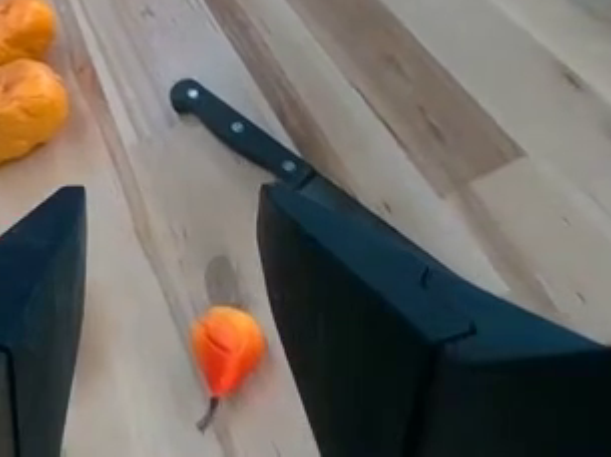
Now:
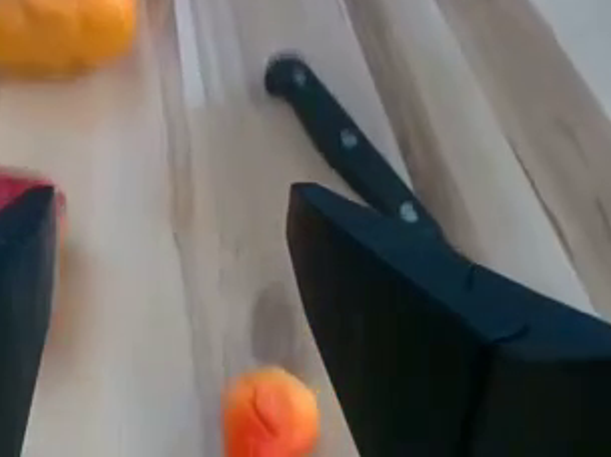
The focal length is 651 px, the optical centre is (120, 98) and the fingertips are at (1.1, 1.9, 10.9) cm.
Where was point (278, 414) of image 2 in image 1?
[227, 337]
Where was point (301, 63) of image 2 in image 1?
[191, 81]
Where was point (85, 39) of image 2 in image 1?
[31, 126]
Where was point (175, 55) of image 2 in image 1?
[105, 108]
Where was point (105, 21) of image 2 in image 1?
[40, 108]
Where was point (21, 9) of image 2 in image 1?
out of view
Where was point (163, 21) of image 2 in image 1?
[89, 84]
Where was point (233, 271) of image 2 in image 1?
[187, 253]
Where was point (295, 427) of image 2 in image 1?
[240, 342]
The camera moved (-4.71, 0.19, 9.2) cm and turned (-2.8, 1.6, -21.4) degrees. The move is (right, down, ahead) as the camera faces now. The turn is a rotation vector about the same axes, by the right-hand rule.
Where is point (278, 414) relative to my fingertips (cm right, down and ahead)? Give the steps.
Same point in image 1: (227, 337)
Lens distortion: small
Without the rotation = (227, 337) rotated by (2.8, -1.6, 21.4) degrees = (120, 320)
Shift in x = 120 − 278 = -158 px
Pixels from centre = 120 − 120 = 0 px
Depth = (focal length × move right − pixels from centre × move ahead) / shift = (651 × (-4.71) − 0 × 9.2) / (-158) = (-3066.21 − 0) / (-158) = -3066.21 / (-158) = 19.4 cm
Right of the camera = (x − centre x) × depth / focal length = (278 − 120) × 19.4 / 651 = 4.7 cm
Down from the camera = (y − centre y) × depth / focal length = (414 − 98) × 19.4 / 651 = 9.4 cm
Offset = (right, down, depth) − fingertips = (4.7, 9.4, 19.4) − (1.1, 1.9, 10.9) = (3.6, 7.5, 8.5) cm
Between the fingers? no
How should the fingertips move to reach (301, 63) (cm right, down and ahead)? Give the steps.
Same point in image 1: (191, 81)
Lens distortion: small
Without the rotation = (191, 81) rotated by (2.8, -1.6, 21.4) degrees = (180, 74)
Shift in x = 180 − 301 = -121 px
Pixels from centre = 180 − 120 = 60 px
Depth = (focal length × move right − pixels from centre × move ahead) / shift = (651 × (-4.71) − 60 × 9.2) / (-121) = (-3066.21 − 552) / (-121) = -3618.21 / (-121) = 29.9 cm
Right of the camera = (x − centre x) × depth / focal length = (301 − 120) × 29.9 / 651 = 8.3 cm
Down from the camera = (y − centre y) × depth / focal length = (63 − 98) × 29.9 / 651 = -1.6 cm
Offset = (right, down, depth) − fingertips = (8.3, -1.6, 29.9) − (1.1, 1.9, 10.9) = (7.2, -3.5, 19.0) cm
Between the fingers? no
